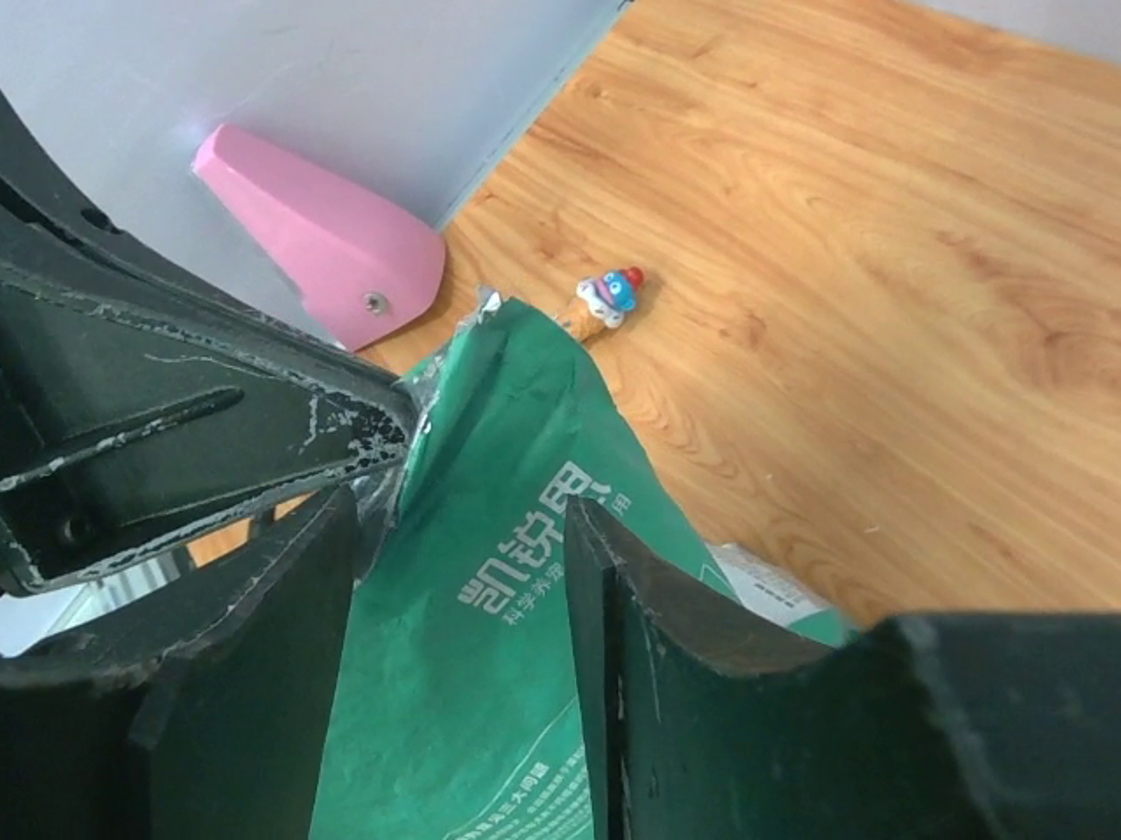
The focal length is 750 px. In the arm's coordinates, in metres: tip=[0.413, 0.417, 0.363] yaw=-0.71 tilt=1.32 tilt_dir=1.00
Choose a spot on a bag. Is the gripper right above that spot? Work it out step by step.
Bag: pixel (451, 765)
Going straight down, the gripper lands at: (492, 522)
Gap right in the picture ≈ -0.024 m
Gap up in the picture ≈ -0.049 m
Picture right, in the arm's axes = (cos(yaw), sin(yaw)) = (cos(-0.71), sin(-0.71)) = (0.758, -0.652)
Picture up, in the arm's axes = (-sin(yaw), cos(yaw)) = (0.652, 0.758)
Move = gap right · picture right + gap up · picture up = -0.024 · (0.758, -0.652) + (-0.049) · (0.652, 0.758) = (-0.050, -0.021) m
Target = tip + move = (0.413, 0.417) + (-0.050, -0.021) = (0.363, 0.396) m
Length of the move = √((-0.050)² + (-0.021)²) = 0.054 m
Lined up (within 0.02 m)? 0.054 ≥ 0.02, so no
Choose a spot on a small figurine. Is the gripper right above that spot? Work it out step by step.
Small figurine: pixel (601, 301)
Going straight down, the gripper lands at: (492, 522)
Gap right in the picture ≈ -0.077 m (as if seen from straight overhead; perspective puts the point's pixel right of the landing spot)
Gap up in the picture ≈ 0.234 m
Picture right, in the arm's axes = (cos(yaw), sin(yaw)) = (cos(-0.71), sin(-0.71)) = (0.758, -0.652)
Picture up, in the arm's axes = (-sin(yaw), cos(yaw)) = (0.652, 0.758)
Move = gap right · picture right + gap up · picture up = -0.077 · (0.758, -0.652) + 0.234 · (0.652, 0.758) = (0.094, 0.228) m
Target = tip + move = (0.413, 0.417) + (0.094, 0.228) = (0.507, 0.645) m
Length of the move = √(0.094² + 0.228²) = 0.247 m
Lined up (within 0.02 m)? 0.247 ≥ 0.02, so no
